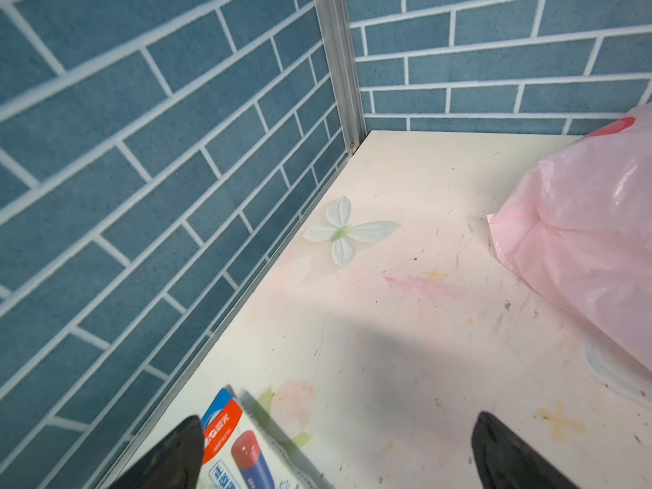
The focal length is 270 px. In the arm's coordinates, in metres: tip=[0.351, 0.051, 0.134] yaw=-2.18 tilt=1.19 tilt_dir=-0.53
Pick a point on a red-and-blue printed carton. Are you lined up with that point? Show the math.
Red-and-blue printed carton: at (227, 440)
Spot straight below the gripper: (376, 467)
Offset right in the picture ≈ -0.114 m
Offset up in the picture ≈ 0.019 m
Picture right, in the arm's axes = (cos(yaw), sin(yaw)) = (cos(-2.18), sin(-2.18)) = (-0.572, -0.820)
Picture up, in the arm's axes = (-sin(yaw), cos(yaw)) = (0.820, -0.572)
Move = offset right × picture right + offset up × picture up = -0.114 × (-0.572, -0.820) + 0.019 × (0.820, -0.572) = (0.081, 0.083) m
Goal = tip + move = (0.351, 0.051) + (0.081, 0.083) = (0.432, 0.134) m
Length of the move = √(0.081² + 0.083²) = 0.116 m
Lined up (within 0.02 m)? 0.116 ≥ 0.02, so no
